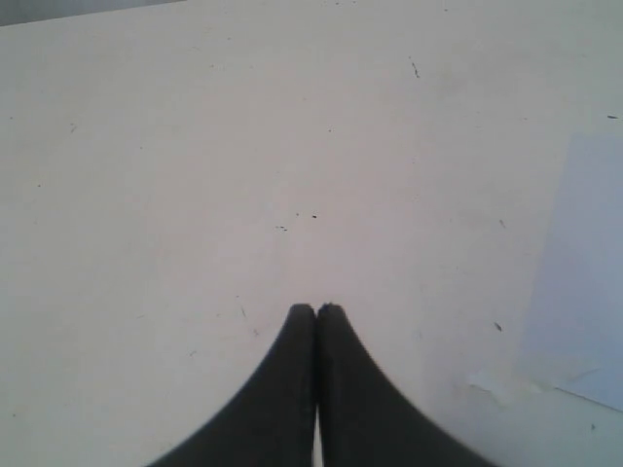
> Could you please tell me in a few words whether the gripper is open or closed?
It looks closed.
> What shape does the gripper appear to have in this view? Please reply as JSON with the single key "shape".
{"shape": "triangle"}
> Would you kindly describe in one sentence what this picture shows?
A dark, pointed gripper reaches in from the bottom over a pale surface dotted with small dark specks and marks, with a flat, light bluish-grey patch at the right edge.
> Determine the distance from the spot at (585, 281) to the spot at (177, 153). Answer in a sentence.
I get 31.0 cm.
